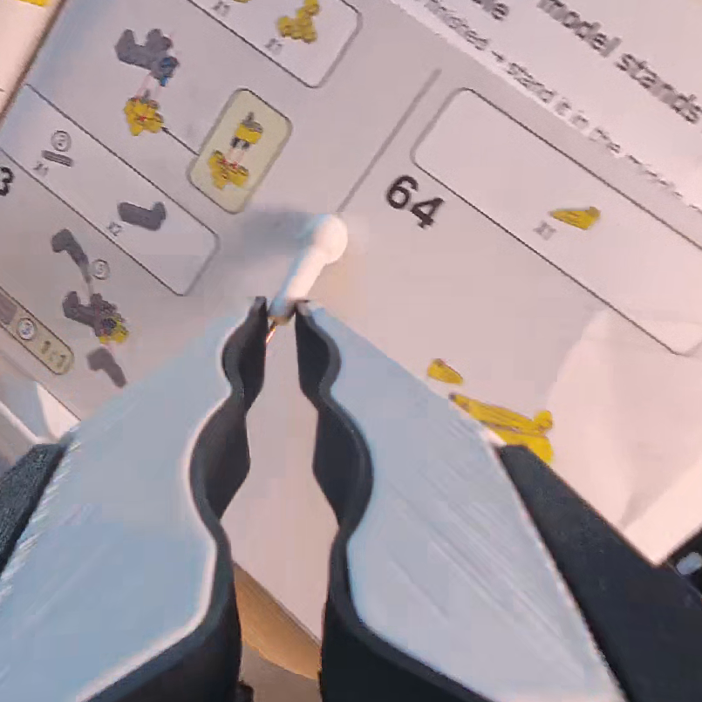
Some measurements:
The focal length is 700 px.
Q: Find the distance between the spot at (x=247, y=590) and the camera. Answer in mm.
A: 178
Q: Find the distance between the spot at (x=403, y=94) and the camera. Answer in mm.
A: 161
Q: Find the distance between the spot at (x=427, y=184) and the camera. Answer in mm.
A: 161
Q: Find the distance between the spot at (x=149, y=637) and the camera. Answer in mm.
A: 67
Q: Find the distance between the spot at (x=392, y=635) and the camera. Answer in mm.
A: 70
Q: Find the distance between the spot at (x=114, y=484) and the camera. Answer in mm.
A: 85
